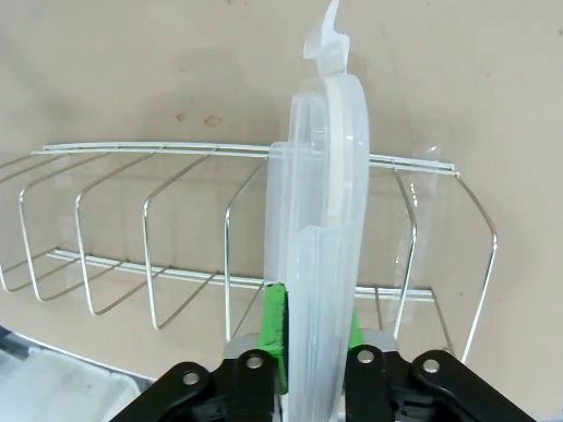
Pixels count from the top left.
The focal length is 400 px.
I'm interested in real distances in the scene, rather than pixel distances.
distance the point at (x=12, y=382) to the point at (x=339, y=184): 182.6cm
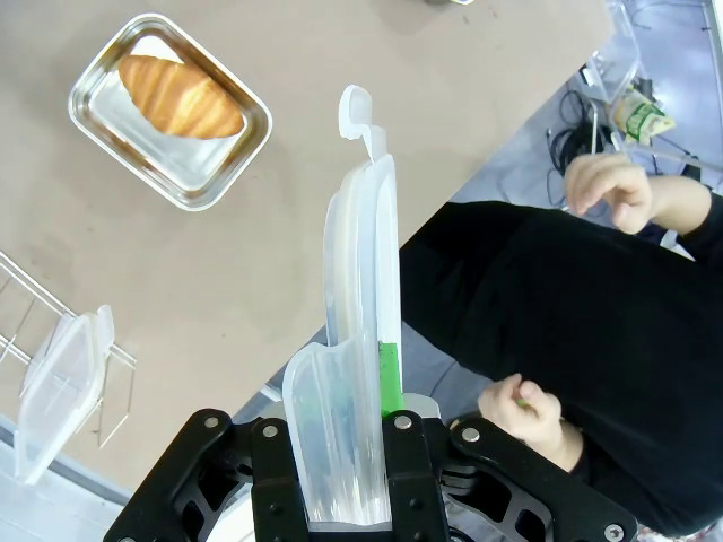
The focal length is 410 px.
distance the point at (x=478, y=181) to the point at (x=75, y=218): 160.3cm
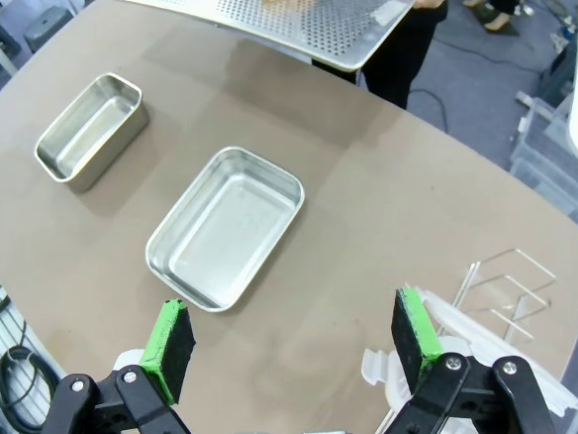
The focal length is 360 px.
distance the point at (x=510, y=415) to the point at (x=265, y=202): 41.7cm
